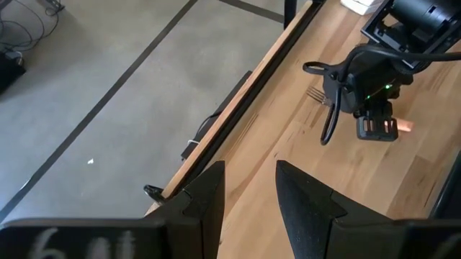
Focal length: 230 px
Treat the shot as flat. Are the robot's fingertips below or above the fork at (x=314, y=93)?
below

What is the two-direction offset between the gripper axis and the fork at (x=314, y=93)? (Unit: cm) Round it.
right 17 centimetres and down 4 centimetres

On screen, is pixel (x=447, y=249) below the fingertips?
yes

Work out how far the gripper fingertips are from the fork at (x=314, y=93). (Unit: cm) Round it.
approx 44 centimetres

